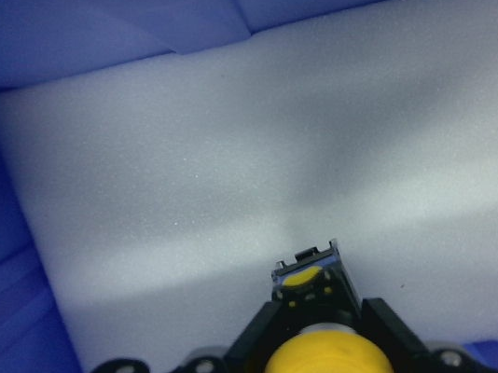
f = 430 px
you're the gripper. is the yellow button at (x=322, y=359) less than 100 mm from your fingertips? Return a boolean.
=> True
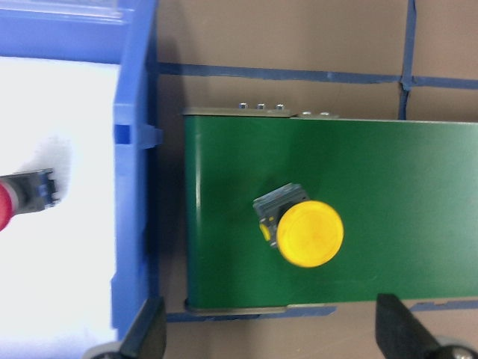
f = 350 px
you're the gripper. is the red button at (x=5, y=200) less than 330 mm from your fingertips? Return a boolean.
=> True
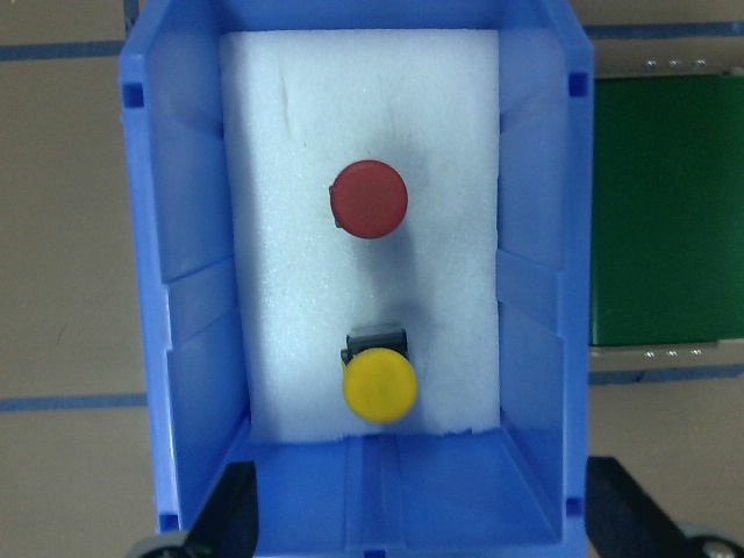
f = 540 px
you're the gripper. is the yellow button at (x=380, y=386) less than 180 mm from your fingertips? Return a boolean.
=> True
